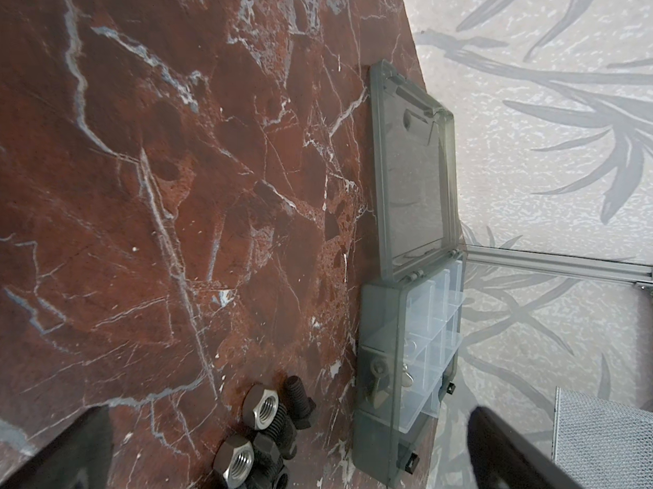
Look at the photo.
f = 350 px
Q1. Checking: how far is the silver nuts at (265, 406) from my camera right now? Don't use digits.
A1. twenty-four centimetres

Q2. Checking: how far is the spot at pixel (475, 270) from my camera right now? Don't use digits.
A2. ninety-five centimetres

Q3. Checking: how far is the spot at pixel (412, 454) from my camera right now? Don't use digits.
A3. forty-two centimetres

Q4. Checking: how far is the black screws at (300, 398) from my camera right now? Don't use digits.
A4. twenty-seven centimetres

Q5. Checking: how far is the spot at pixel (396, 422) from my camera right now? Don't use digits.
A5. thirty-six centimetres

